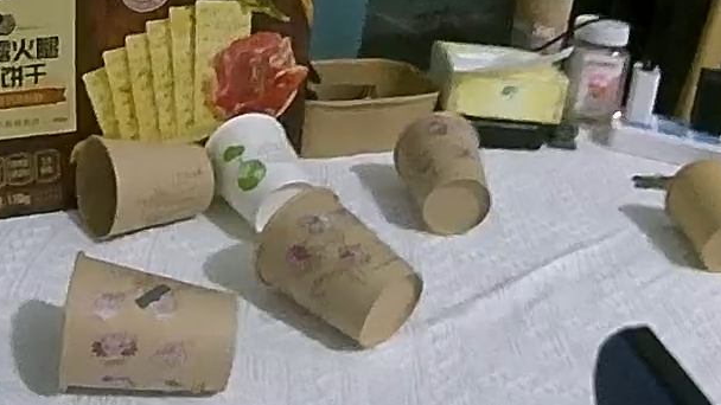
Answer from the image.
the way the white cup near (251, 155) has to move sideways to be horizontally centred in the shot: right.
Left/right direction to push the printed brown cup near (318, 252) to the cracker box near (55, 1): left.
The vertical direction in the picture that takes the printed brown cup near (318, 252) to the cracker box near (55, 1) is up.
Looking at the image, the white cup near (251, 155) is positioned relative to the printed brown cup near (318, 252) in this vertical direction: up.
